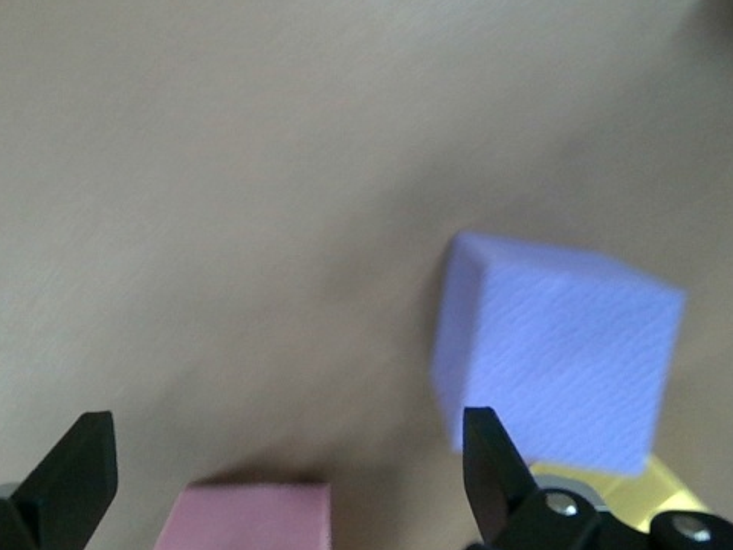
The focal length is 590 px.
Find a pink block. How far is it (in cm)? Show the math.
Location: (242, 530)
Edges: (164, 525), (330, 525)
Apparent size = 330 - 164 = 166 px
Physical size ≈ 6.5 cm
Distance = focal length · physical size / apparent size = 590 · 6.5 / 166 = 23.1 cm
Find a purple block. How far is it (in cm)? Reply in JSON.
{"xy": [555, 347], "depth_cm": 18.1}
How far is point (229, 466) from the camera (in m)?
0.25
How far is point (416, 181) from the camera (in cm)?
23.6
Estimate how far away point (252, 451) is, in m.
0.25
